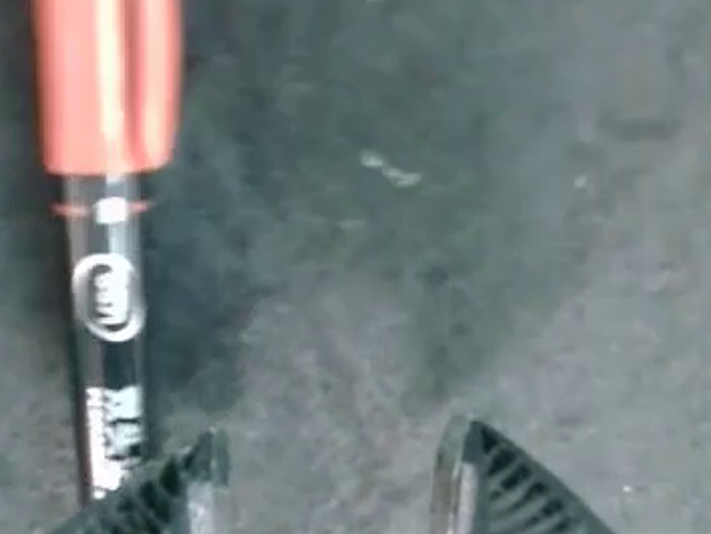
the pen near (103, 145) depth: 116 mm.
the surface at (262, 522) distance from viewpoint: 141 mm.
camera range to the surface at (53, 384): 128 mm.
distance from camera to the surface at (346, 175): 134 mm.
